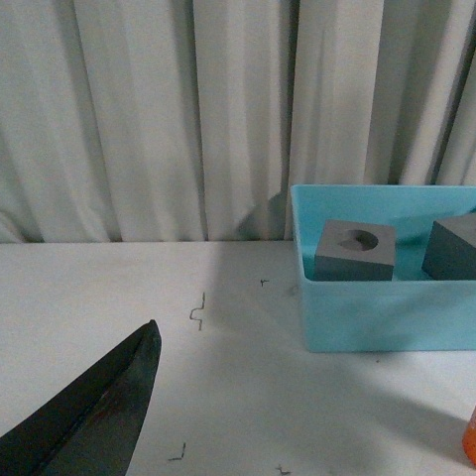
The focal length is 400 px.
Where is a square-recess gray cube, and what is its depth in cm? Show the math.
Position in the image: (355, 252)
Edge pixels: (316, 250), (394, 250)
Apparent span = 394 - 316 = 78 px
Real span ≈ 8.6 cm
Depth = focal length * real span / apparent span = 400 * 8.6 / 78 = 44.1 cm
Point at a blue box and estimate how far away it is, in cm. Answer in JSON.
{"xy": [407, 312], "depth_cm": 40.0}
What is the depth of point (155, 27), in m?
0.461
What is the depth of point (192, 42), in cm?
48.0
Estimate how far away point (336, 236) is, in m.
0.463
